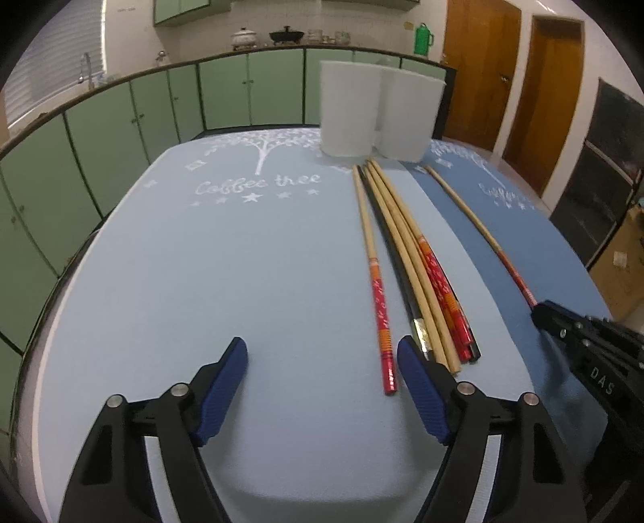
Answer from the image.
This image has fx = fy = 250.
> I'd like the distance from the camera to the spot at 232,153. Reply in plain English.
Around 28.5 cm.
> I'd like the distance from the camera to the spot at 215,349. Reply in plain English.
Around 12.1 cm.
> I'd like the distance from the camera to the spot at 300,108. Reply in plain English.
Around 168.7 cm.
